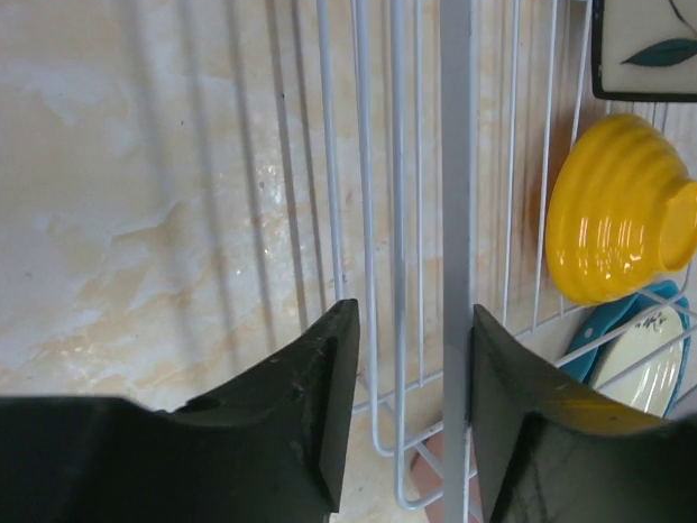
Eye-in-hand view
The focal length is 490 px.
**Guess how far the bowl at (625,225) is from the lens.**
roughly 26.4 centimetres

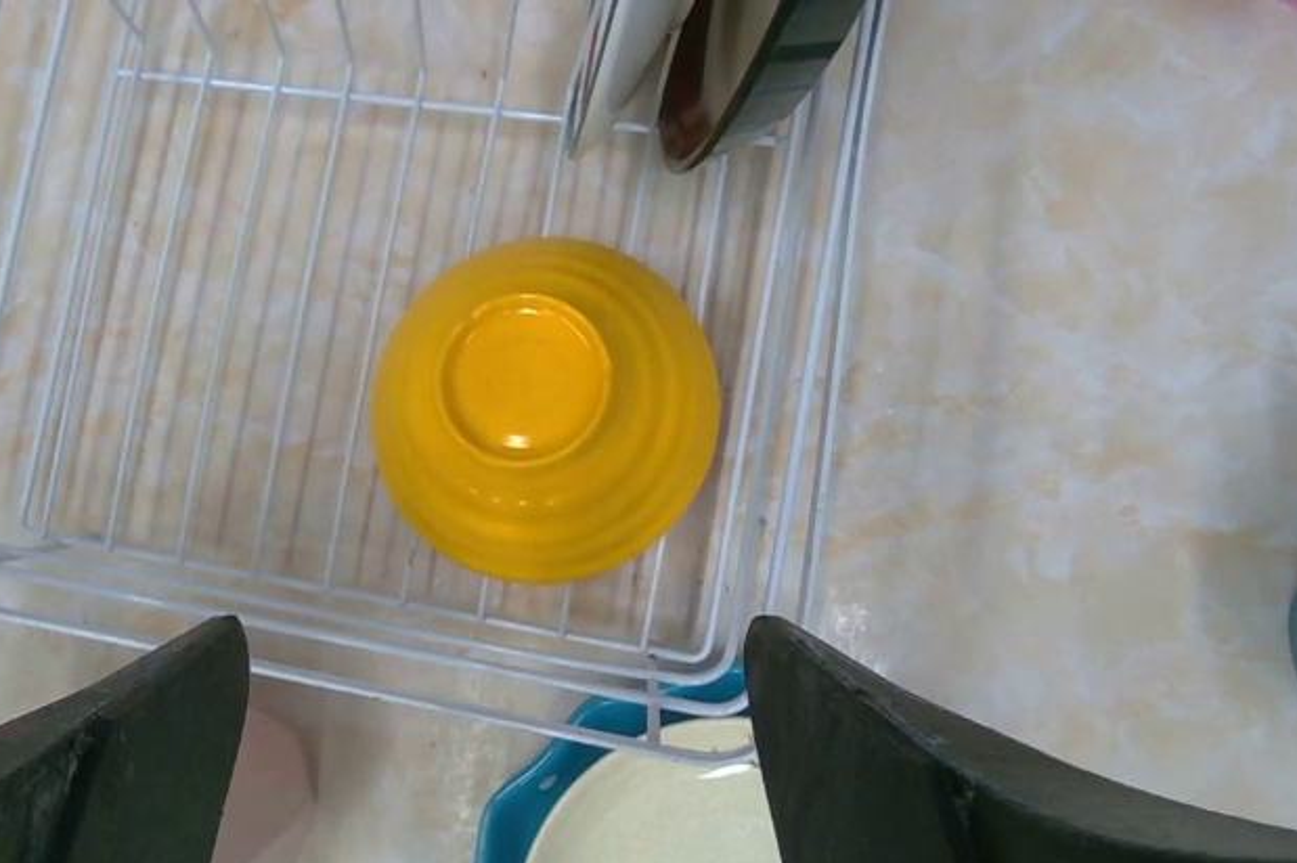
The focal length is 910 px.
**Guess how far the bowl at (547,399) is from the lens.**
roughly 28.3 centimetres

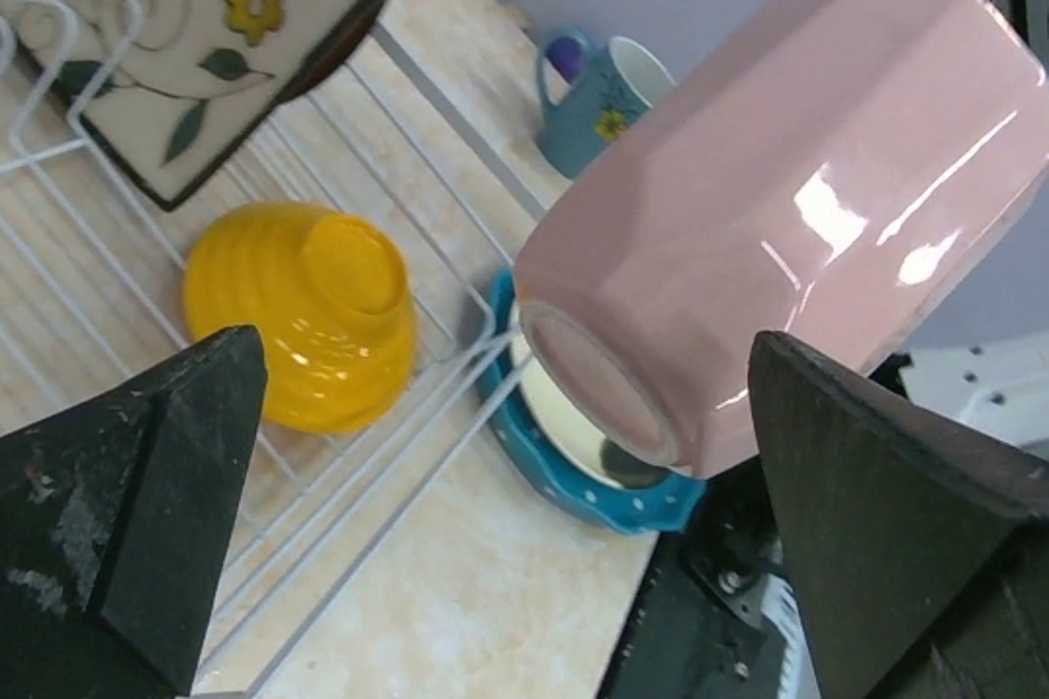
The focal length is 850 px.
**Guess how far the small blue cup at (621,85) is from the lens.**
roughly 63.8 centimetres

